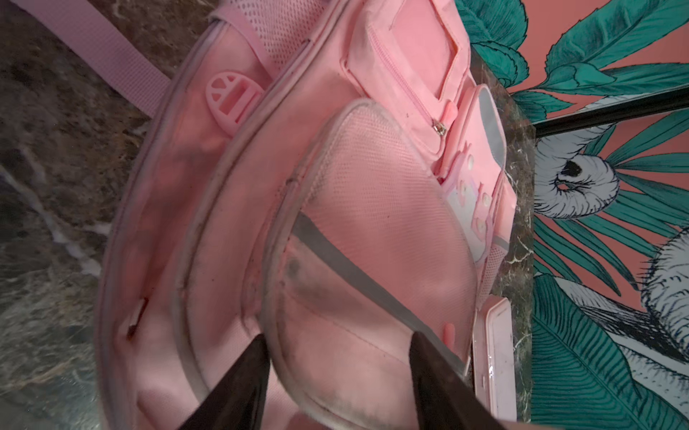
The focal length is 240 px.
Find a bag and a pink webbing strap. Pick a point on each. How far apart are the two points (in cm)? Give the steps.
Bag: at (317, 211), depth ≈ 11.8 cm
Pink webbing strap: at (70, 18), depth ≈ 12.3 cm
Gap in the image plane ≈ 15.7 cm
Depth gap = 12.3 - 11.8 = 0.5 cm
Total distance = √(gap in the image plane² + depth gap²) = √(15.7² + 0.5²) = 15.7 cm
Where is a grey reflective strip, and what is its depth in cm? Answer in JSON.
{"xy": [305, 229], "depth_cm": 11.2}
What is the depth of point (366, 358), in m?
0.120
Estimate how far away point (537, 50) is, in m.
0.453
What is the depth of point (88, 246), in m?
0.125
